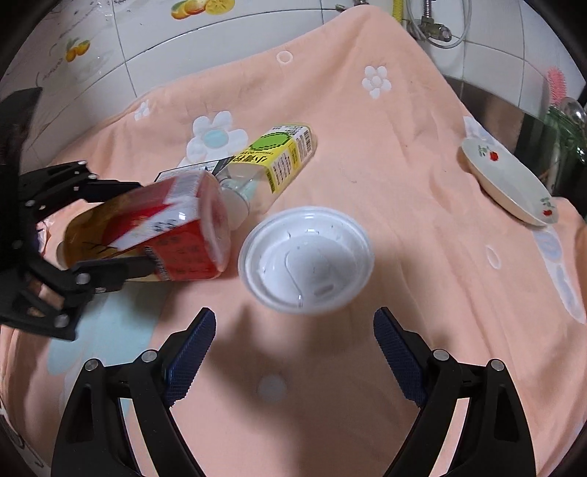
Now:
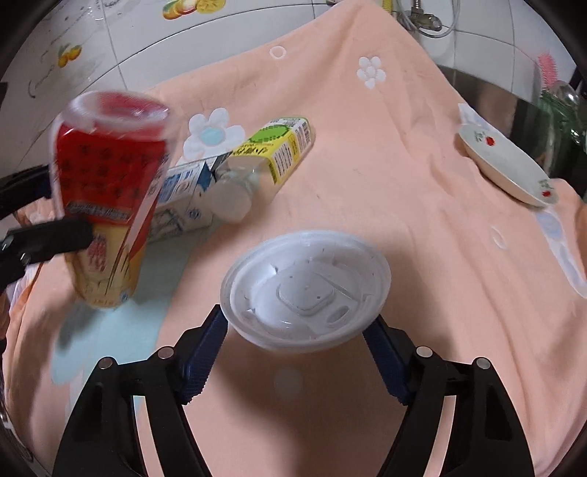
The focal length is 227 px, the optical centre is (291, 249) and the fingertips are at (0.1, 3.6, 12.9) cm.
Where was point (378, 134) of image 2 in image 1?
[379, 145]
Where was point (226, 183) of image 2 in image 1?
[224, 190]
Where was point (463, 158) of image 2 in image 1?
[464, 173]
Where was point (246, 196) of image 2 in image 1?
[243, 205]
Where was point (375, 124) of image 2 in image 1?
[377, 135]
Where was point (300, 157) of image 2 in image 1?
[300, 165]
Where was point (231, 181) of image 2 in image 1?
[229, 188]
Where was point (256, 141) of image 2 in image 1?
[256, 149]
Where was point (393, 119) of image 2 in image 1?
[395, 130]
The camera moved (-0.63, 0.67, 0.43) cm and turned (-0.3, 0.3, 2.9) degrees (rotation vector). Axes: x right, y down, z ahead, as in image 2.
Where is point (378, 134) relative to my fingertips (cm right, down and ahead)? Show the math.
Match in image 1: (379, 145)
Lens distortion: too large to triangulate
Estimated depth ≈ 23.3 cm
Right of the camera ≈ 10.4 cm
Down from the camera ≈ -13.8 cm
Offset = (right, down, depth) − fingertips = (10.4, -13.8, 23.3) − (0.1, 3.6, 12.9) = (10.3, -17.4, 10.4) cm
Between the fingers? no
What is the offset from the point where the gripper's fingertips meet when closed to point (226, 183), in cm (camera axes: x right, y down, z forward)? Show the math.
Match in image 1: (224, 190)
Lens distortion: small
With the camera's turn undone = (224, 190) rotated by (0.3, -0.3, -2.9) degrees = (220, 192)
Disparity in y = 192 − 183 = 9 px, too small to triangulate
Estimated depth ≈ 18.2 cm
Right of the camera ≈ -5.6 cm
Down from the camera ≈ -5.6 cm
Offset = (right, down, depth) − fingertips = (-5.6, -5.6, 18.2) − (0.1, 3.6, 12.9) = (-5.7, -9.2, 5.3) cm
Between the fingers? no
